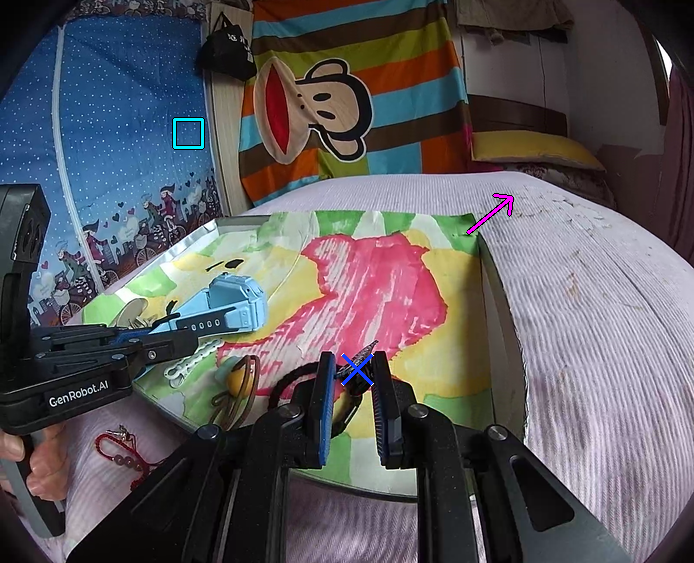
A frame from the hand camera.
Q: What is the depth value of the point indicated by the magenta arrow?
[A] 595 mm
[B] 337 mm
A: B
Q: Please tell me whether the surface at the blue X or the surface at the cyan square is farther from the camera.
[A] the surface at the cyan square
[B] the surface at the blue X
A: A
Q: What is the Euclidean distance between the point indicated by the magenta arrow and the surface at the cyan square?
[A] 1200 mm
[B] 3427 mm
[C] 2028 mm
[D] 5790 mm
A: A
